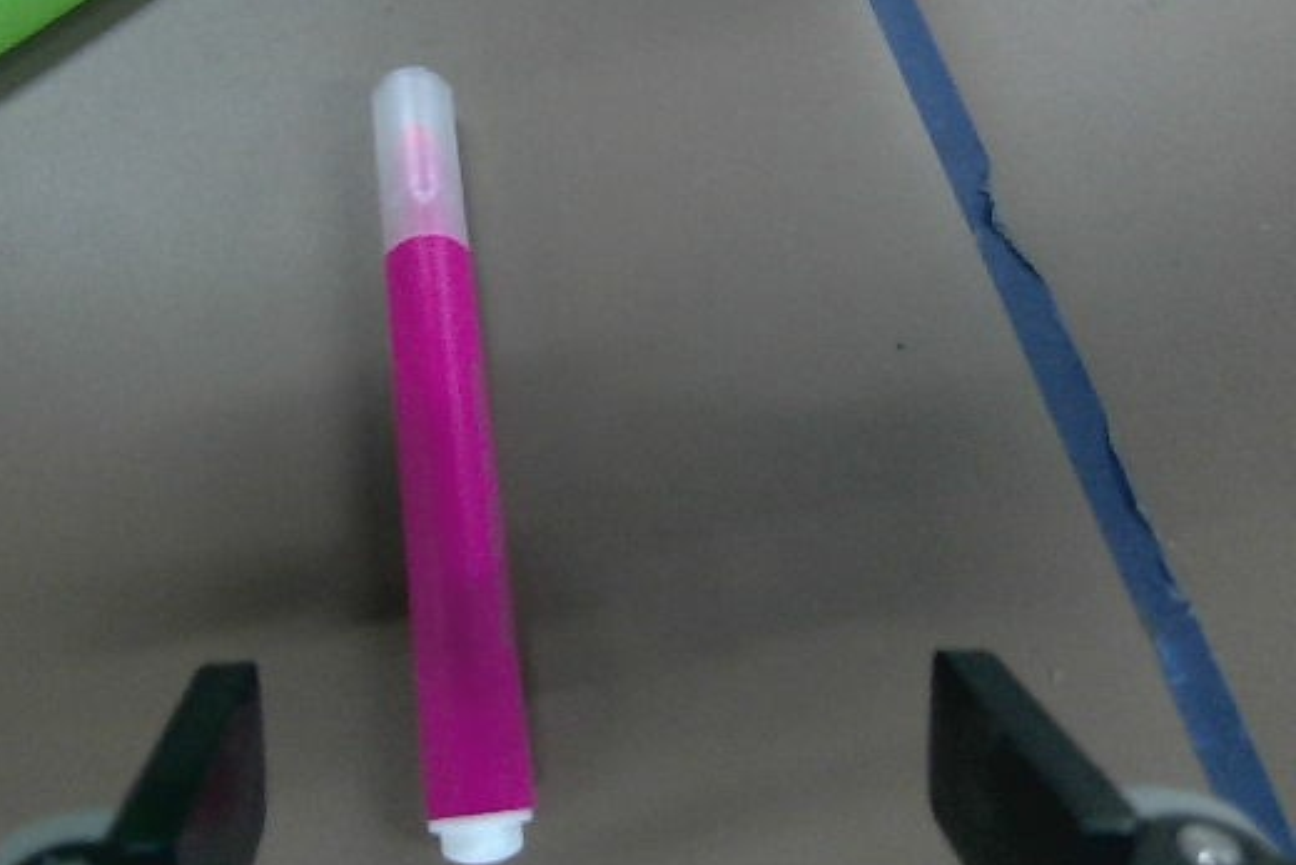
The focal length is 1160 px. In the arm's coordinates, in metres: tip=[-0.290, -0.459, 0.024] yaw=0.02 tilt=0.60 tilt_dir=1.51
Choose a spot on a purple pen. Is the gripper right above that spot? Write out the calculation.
Purple pen: pixel (462, 616)
Where the gripper would land: (572, 714)
Error right in the image: about -0.017 m
Error up in the image: about 0.012 m
Image right, in the arm's axes = (cos(yaw), sin(yaw)) = (cos(0.02), sin(0.02)) = (1.000, 0.020)
Image up, in the arm's axes = (-sin(yaw), cos(yaw)) = (-0.020, 1.000)
Move = error right * image right + error up * image up = -0.017 * (1.000, 0.020) + 0.012 * (-0.020, 1.000) = (-0.017, 0.012) m
New position = tip + move = (-0.290, -0.459) + (-0.017, 0.012) = (-0.307, -0.447) m
Length of the move = sqrt((-0.017)^2 + 0.012^2) = 0.021 m
Lined up (within 0.02 m)? 0.021 >= 0.02, so no
